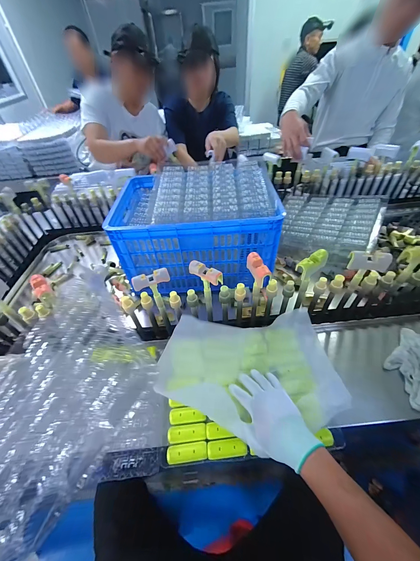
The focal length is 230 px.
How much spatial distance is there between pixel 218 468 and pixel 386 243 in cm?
126.7

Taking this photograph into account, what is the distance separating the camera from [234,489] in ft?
3.642

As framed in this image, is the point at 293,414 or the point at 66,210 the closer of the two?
the point at 293,414

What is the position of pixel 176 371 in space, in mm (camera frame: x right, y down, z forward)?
(-78, 207, 524)

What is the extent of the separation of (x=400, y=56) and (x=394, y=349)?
132.8 cm

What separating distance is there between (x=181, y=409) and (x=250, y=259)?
35.5 centimetres

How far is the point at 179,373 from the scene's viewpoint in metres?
0.527

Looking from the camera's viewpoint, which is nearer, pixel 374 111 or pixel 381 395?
pixel 381 395

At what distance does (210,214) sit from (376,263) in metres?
0.419

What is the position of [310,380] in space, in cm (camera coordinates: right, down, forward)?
(22.9, 22.7, 52.2)

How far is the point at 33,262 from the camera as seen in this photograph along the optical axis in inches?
37.29

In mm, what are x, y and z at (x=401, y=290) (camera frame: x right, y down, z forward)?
(493, 26, 590)

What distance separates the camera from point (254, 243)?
65.6 centimetres

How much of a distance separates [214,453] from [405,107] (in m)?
1.805

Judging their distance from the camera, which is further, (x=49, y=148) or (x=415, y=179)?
(x=49, y=148)

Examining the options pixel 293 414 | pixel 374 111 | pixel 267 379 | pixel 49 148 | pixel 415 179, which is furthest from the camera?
pixel 49 148

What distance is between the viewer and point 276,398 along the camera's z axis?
45.5 cm

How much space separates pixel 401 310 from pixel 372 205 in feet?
1.267

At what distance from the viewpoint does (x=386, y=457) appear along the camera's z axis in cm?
102.8

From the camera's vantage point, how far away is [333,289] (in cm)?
55.3

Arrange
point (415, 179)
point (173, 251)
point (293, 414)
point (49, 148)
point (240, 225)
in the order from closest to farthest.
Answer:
1. point (293, 414)
2. point (240, 225)
3. point (173, 251)
4. point (415, 179)
5. point (49, 148)

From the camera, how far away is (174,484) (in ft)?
3.531

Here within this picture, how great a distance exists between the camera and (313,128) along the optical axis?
4.176ft
